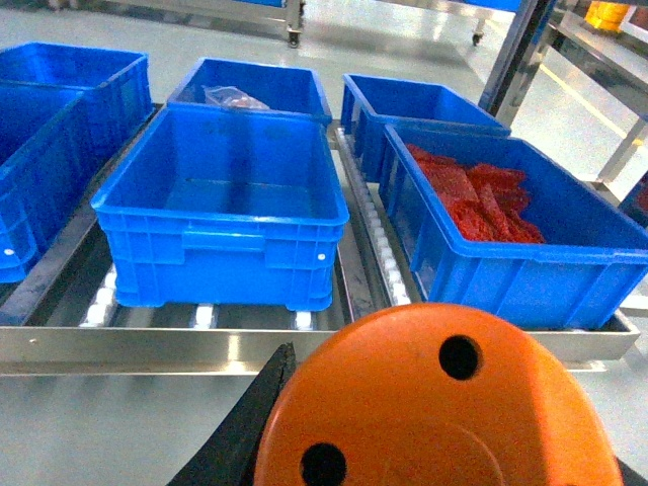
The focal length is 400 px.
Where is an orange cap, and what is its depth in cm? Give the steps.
Pixel: (436, 406)
Opposite edges: (280, 394), (585, 394)
Span in pixels = 585 - 280 = 305 px
Real span ≈ 5.3 cm
Depth = focal length × real span / span in pixels = 400 × 5.3 / 305 = 7.0 cm
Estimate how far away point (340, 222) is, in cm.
53.0
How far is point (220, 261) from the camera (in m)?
0.55
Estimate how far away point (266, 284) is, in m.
0.58
